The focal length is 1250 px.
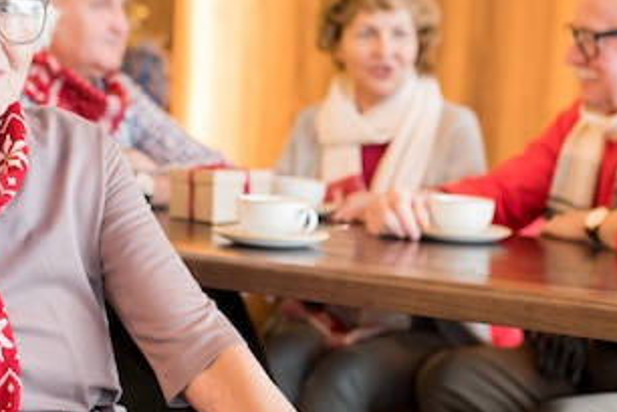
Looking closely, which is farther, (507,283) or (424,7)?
(424,7)

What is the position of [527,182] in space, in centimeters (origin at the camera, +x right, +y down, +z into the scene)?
(43, -5, 250)

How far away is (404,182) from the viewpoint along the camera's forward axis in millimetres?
3025

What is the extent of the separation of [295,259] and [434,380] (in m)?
0.65

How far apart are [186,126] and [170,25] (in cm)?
42

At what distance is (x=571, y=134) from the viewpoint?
242 centimetres

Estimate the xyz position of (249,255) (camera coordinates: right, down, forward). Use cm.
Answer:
(-9, 7, 181)

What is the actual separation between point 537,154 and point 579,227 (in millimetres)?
373

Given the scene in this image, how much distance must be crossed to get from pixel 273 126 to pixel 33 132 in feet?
11.8

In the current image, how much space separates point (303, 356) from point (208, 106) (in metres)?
2.80

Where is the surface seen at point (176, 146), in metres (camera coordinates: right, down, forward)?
(-0.30, -0.13, 2.84)

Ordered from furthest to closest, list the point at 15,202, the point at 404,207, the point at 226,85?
the point at 226,85, the point at 404,207, the point at 15,202

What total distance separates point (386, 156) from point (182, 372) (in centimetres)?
173

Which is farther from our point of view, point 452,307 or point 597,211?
point 597,211

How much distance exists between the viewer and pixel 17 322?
140 centimetres

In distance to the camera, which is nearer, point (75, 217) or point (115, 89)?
point (75, 217)

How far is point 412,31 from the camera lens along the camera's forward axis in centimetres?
315

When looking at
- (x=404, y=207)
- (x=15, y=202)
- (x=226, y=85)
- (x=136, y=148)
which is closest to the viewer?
(x=15, y=202)

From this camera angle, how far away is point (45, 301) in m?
1.43

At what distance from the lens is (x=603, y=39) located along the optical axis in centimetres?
226

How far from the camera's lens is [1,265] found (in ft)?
4.64

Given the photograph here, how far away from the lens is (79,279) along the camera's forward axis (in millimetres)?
1452

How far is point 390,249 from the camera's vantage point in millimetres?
1954
